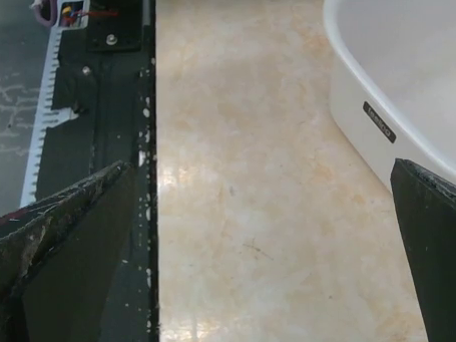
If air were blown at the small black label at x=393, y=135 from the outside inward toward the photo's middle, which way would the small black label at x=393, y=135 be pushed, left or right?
left
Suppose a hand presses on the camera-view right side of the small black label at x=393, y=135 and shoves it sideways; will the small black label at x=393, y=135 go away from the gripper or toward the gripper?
toward the gripper
